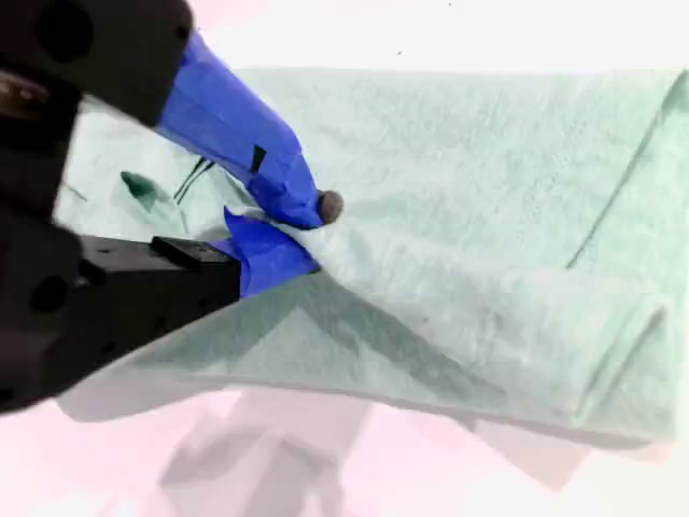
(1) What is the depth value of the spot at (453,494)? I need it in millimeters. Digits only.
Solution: 137
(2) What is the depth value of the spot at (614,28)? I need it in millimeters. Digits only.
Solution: 179
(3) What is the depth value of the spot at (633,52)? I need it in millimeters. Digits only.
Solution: 171
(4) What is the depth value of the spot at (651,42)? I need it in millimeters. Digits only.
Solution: 170
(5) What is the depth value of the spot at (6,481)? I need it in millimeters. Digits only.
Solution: 214
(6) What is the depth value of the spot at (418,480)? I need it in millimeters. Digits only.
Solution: 143
